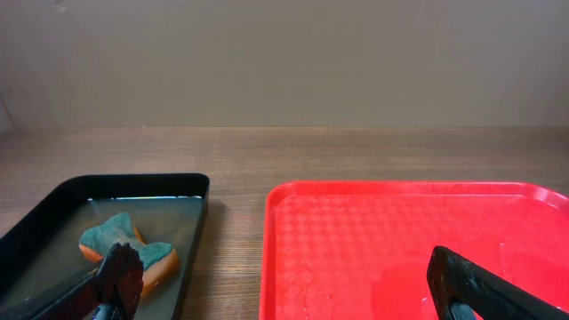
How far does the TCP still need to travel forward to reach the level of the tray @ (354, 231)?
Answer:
approx. 20.2 centimetres
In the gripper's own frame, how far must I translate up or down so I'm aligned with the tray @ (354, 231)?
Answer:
down 15.5 centimetres
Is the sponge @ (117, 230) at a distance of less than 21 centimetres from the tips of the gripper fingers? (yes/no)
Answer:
no
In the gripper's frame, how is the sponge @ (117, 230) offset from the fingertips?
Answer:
left 16.8 centimetres, down 11.8 centimetres, forward 15.7 centimetres
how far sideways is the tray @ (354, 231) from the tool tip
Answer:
right 8.3 centimetres
